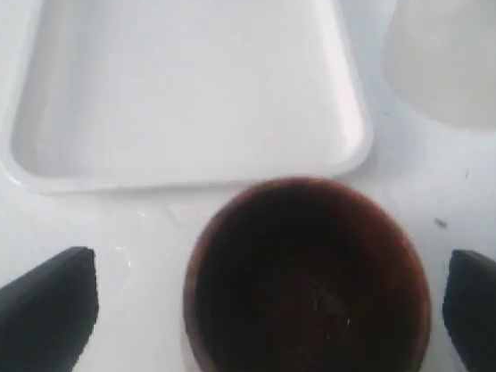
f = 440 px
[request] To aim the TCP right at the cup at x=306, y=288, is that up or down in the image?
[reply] Down.
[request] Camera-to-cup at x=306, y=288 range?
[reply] 7.0 in.
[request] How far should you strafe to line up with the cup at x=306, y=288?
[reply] Right by 0.6 in.
